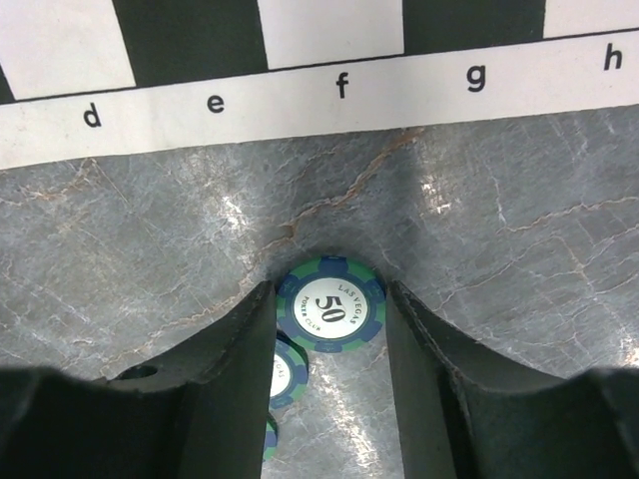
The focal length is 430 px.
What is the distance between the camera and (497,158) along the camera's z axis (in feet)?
0.421

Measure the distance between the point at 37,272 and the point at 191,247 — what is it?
0.057 metres

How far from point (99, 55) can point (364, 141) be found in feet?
0.252

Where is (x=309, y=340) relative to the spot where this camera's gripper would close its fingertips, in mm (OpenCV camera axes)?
(-8, 19, 3)

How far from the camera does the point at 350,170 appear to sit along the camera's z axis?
0.132m

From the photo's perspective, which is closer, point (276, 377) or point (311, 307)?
point (311, 307)

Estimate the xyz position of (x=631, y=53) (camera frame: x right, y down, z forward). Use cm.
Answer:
(8.4, -5.0, 11.2)

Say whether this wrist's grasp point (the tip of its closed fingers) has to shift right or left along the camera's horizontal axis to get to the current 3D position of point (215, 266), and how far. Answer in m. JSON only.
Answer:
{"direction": "left", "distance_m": 0.040}

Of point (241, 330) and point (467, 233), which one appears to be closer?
point (241, 330)

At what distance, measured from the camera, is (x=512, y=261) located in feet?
0.472

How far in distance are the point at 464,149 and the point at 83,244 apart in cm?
12.8

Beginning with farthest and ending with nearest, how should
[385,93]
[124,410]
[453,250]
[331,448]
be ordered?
[331,448] → [453,250] → [385,93] → [124,410]

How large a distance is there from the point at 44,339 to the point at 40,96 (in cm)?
9.4

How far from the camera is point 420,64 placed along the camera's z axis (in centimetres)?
11.6

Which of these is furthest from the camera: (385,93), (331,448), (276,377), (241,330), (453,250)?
(331,448)

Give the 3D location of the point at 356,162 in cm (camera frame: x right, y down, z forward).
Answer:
(1.2, -2.4, 13.1)

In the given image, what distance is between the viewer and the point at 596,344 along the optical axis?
15.8cm

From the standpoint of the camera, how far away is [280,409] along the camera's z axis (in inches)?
7.07

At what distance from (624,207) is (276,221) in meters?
0.112

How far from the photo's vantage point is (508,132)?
12.5 centimetres

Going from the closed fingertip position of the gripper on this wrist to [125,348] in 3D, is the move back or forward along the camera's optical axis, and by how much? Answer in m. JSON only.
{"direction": "forward", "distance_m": 0.019}

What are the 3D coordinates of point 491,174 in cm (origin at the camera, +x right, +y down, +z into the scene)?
(5.3, -2.0, 13.1)

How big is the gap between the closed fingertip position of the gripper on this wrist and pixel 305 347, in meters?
0.024

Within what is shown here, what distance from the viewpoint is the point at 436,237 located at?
0.141 m

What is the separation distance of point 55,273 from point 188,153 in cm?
6.9

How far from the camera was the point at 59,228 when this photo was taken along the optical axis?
146 millimetres
